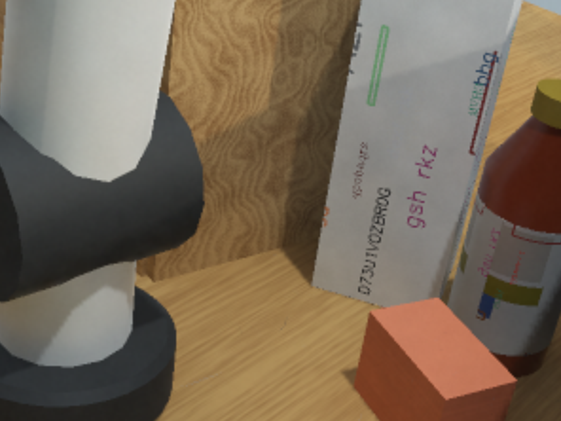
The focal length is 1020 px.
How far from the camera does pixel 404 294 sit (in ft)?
1.830

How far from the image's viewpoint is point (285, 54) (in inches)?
21.09

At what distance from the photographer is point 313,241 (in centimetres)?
61.8

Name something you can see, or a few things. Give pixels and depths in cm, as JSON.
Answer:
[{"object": "bottle", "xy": [529, 228], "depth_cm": 48.0}, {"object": "block", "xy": [433, 385], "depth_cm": 43.9}]

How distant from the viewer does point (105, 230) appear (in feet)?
1.317

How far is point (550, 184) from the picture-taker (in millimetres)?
472
